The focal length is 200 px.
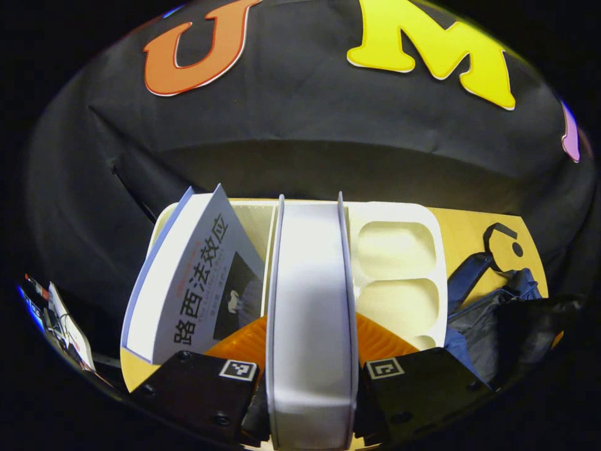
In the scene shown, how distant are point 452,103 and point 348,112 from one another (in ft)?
0.67

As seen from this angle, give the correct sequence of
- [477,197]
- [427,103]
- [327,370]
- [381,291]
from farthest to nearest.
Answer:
1. [477,197]
2. [427,103]
3. [381,291]
4. [327,370]

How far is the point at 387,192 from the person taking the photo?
412 mm

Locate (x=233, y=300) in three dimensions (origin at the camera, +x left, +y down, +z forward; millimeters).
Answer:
(64, 79, 167)

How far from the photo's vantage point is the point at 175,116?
0.999ft

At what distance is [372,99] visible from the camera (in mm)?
253

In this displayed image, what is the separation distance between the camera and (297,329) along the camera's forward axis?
0.278ft

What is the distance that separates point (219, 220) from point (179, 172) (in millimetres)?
420

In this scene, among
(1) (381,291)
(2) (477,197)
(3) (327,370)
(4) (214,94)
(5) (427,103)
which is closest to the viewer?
(3) (327,370)

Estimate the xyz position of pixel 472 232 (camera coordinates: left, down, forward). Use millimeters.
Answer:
(-434, 17, 364)

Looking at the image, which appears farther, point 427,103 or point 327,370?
point 427,103

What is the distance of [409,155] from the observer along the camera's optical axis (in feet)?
1.05

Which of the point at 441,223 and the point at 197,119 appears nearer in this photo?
the point at 197,119

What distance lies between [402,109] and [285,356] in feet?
1.28

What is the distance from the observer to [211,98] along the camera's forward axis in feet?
0.91

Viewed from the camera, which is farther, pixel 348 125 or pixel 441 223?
pixel 441 223

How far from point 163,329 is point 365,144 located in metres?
0.40

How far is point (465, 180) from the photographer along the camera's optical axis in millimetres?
325

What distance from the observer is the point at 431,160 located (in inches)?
12.36

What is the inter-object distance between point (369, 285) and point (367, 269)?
0.02 m

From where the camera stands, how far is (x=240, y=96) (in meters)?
0.28

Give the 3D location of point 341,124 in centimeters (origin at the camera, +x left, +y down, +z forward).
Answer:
(-6.9, -20.2, 30.4)

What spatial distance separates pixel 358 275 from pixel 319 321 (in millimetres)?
105
